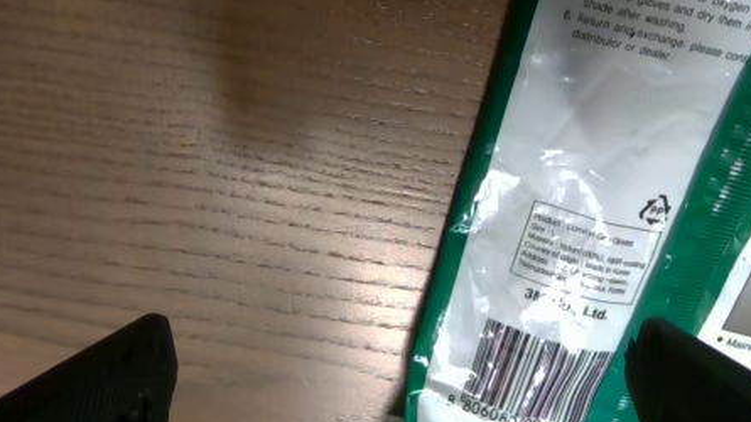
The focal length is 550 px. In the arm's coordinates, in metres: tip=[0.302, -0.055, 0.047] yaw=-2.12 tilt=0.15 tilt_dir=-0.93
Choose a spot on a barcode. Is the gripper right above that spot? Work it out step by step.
Barcode: at (532, 365)
Going straight down, the gripper lands at: (384, 216)
Offset right in the picture ~ 0.040 m
Offset up in the picture ~ -0.041 m
Picture right, in the arm's axes = (cos(yaw), sin(yaw)) = (cos(-2.12), sin(-2.12)) = (-0.522, -0.853)
Picture up, in the arm's axes = (-sin(yaw), cos(yaw)) = (0.853, -0.522)
Move = offset right * picture right + offset up * picture up = 0.040 * (-0.522, -0.853) + (-0.041) * (0.853, -0.522) = (-0.056, -0.013) m
Target = tip + move = (0.302, -0.055) + (-0.056, -0.013) = (0.246, -0.068) m
Length of the move = sqrt((-0.056)**2 + (-0.013)**2) = 0.057 m
Lined up (within 0.02 m)? 0.057 >= 0.02, so no
